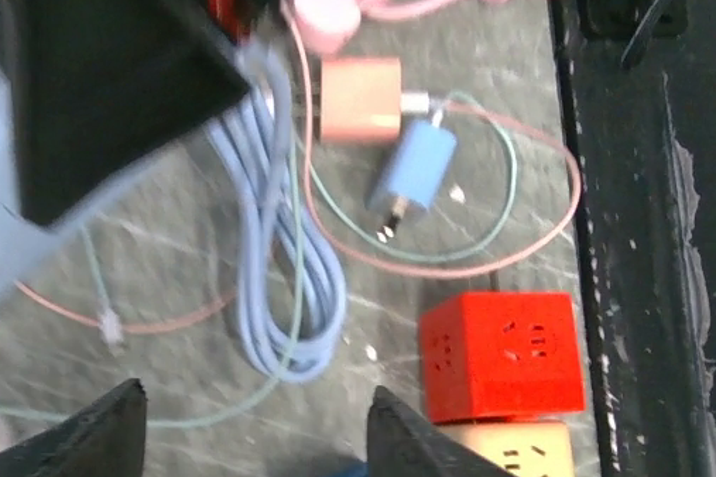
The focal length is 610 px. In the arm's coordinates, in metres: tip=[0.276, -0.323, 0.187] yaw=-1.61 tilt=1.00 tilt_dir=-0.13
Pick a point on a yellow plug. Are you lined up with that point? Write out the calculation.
Yellow plug: at (527, 448)
Spot straight below the gripper: (221, 390)
Error right in the picture ≈ 0.143 m
Error up in the picture ≈ -0.025 m
Picture right, in the arm's axes = (cos(yaw), sin(yaw)) = (cos(-1.61), sin(-1.61)) = (-0.039, -0.999)
Picture up, in the arm's axes = (-sin(yaw), cos(yaw)) = (0.999, -0.039)
Move = error right × picture right + error up × picture up = 0.143 × (-0.039, -0.999) + (-0.025) × (0.999, -0.039) = (-0.031, -0.142) m
Goal = tip + move = (0.276, -0.323) + (-0.031, -0.142) = (0.245, -0.465) m
Distance to move = √((-0.031)² + (-0.142)²) = 0.145 m
Lined up (within 0.02 m)? 0.145 ≥ 0.02, so no
